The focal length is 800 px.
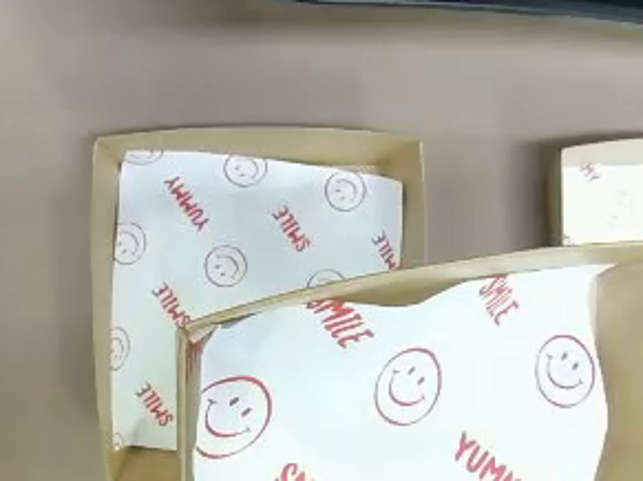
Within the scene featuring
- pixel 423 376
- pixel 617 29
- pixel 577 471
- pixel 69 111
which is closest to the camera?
pixel 423 376

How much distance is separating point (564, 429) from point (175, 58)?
229 mm

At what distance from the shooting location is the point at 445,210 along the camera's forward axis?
1.167 ft

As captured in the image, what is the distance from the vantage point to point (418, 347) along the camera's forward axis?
0.16 meters

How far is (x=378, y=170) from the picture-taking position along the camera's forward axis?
34.6cm

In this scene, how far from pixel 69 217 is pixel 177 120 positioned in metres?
0.06

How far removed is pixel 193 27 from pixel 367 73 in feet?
0.26

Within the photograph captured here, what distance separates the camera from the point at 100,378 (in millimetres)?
319

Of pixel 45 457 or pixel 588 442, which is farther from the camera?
pixel 45 457

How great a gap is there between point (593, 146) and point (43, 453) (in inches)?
11.14

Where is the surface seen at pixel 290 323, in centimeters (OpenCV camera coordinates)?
(-0.5, 1.5, 14.2)

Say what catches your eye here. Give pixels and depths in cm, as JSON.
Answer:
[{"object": "smiley-printed liner", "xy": [431, 455], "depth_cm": 15.7}]

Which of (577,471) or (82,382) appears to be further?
(82,382)

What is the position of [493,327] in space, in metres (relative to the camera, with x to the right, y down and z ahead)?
(0.037, 0.018, 0.166)

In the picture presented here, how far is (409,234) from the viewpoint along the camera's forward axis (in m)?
0.34

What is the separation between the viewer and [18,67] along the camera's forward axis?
318mm

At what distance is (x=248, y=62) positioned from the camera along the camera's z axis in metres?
0.34

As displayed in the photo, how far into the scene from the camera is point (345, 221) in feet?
1.12
